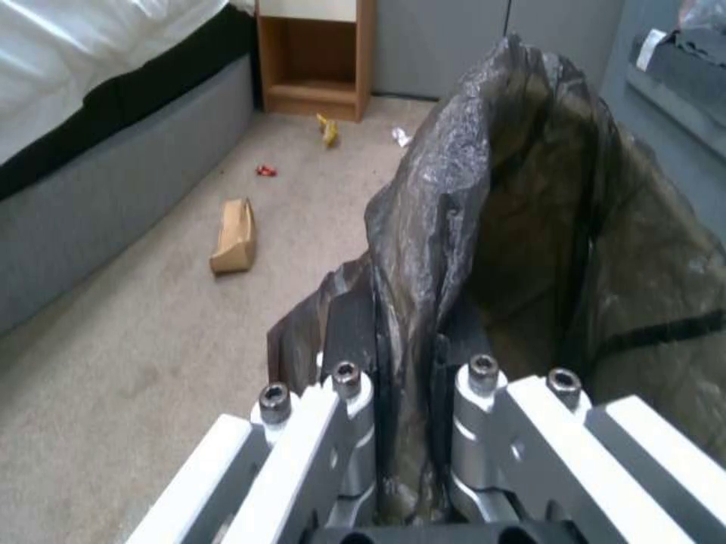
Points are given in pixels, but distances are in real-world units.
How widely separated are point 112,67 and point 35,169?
0.209 metres

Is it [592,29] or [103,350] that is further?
[592,29]

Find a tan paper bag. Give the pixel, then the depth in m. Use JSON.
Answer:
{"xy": [235, 236], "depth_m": 0.851}

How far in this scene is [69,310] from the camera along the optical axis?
72.7cm

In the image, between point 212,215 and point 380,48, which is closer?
point 212,215

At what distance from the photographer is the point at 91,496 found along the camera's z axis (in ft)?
1.651

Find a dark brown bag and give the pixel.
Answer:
(491,226)

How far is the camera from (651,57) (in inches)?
45.61

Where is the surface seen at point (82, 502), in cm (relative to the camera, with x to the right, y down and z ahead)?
(-38.3, 23.2, 49.9)

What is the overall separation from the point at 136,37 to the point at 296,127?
27.23 inches

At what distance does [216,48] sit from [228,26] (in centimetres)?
9.1

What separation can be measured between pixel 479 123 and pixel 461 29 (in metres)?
1.653

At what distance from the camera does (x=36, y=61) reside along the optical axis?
0.579 metres

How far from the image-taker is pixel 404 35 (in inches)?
63.42

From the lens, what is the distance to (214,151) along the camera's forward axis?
1.178m

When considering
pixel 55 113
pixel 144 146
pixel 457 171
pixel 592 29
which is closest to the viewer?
pixel 457 171

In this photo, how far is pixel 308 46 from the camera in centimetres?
165.7

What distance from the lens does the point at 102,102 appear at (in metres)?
0.782

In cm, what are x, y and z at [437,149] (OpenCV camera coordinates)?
(2.7, -3.4, 13.1)
